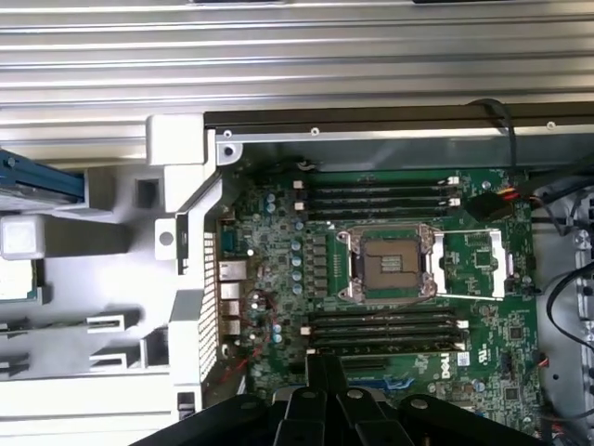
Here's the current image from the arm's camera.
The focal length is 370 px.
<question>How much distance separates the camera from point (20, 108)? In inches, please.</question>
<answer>roughly 15.0 inches</answer>
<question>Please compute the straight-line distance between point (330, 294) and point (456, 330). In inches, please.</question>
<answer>roughly 4.8 inches</answer>
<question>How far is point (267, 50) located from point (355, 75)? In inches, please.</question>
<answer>roughly 3.8 inches</answer>
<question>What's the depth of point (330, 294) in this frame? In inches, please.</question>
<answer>roughly 14.0 inches</answer>
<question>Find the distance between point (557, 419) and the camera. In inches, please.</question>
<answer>roughly 13.9 inches</answer>
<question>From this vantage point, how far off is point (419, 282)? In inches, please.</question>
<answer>roughly 14.0 inches</answer>
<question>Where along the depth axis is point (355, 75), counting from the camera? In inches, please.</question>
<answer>roughly 15.2 inches</answer>
